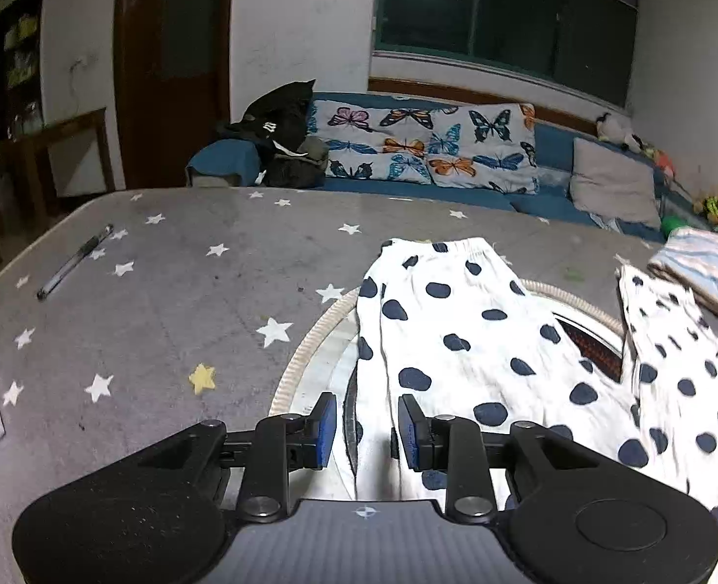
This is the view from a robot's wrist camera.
Find the star-print worktop. Give the pixel, then the depth in feet. Answer: x=169, y=283, 1 ft
